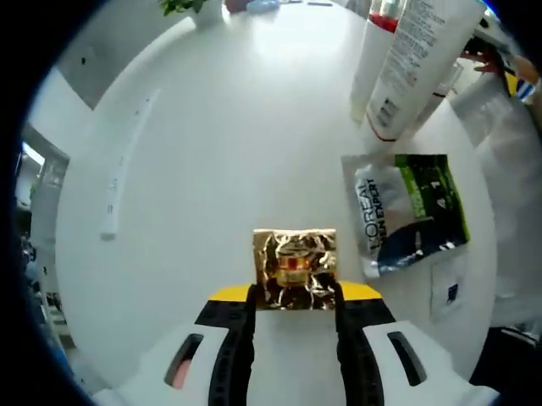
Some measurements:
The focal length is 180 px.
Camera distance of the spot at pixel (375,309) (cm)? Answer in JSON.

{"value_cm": 7.0}

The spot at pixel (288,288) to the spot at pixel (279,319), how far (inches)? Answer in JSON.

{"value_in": 1.7}

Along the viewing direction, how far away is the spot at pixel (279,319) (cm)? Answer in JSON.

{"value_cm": 13.4}

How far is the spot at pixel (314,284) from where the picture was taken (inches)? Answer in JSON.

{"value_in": 4.7}

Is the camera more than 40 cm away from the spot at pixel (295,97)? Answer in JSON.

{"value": false}

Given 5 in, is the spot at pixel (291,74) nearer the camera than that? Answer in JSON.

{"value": false}

